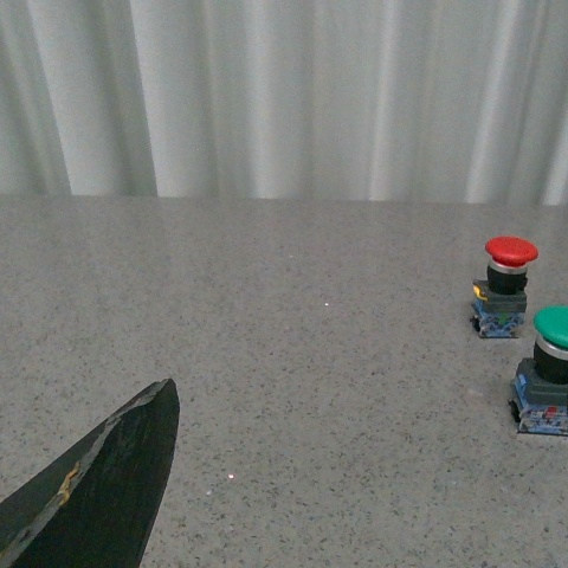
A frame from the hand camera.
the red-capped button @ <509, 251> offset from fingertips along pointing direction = 23.9 centimetres
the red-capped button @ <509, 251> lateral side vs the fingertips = Right
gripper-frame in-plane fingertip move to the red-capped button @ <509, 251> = 13.1 centimetres right, 7.9 centimetres down
